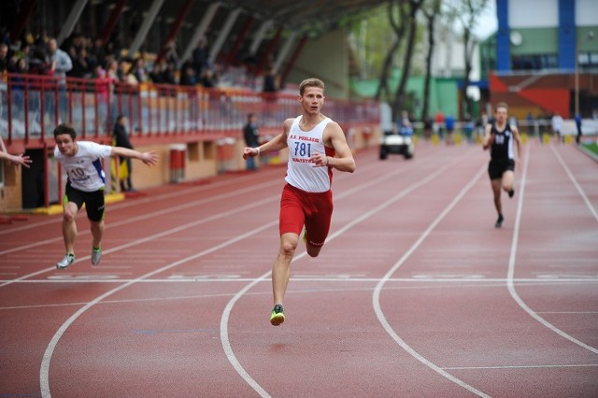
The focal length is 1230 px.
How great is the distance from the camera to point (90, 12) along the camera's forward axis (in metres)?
38.2

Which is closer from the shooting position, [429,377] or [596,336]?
[429,377]

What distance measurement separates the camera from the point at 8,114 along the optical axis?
886 inches

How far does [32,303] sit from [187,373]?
168 inches

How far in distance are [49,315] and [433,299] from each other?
378 centimetres

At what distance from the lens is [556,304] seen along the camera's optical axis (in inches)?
466

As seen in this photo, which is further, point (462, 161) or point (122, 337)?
point (462, 161)

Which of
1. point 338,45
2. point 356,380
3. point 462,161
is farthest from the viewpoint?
point 338,45

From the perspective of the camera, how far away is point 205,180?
34.6 meters

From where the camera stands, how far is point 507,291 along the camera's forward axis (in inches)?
506

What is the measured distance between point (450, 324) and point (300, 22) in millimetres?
50655

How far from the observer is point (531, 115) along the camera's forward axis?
7950cm

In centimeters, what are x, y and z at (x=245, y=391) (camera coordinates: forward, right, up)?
(793, -35, -124)

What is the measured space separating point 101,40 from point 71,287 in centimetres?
2106

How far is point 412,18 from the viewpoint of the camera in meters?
72.4

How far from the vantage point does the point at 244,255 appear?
16922 millimetres

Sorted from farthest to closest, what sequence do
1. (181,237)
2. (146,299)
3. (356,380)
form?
1. (181,237)
2. (146,299)
3. (356,380)

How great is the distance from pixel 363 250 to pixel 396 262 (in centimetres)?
155

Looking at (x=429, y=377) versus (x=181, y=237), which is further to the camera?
(x=181, y=237)

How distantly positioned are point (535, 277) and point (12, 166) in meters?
13.1

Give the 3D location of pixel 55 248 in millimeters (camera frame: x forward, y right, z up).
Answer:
(18047, -3574, -734)

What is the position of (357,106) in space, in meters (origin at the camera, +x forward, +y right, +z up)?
(64.75, 3.08, 4.85)

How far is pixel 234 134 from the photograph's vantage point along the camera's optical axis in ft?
131
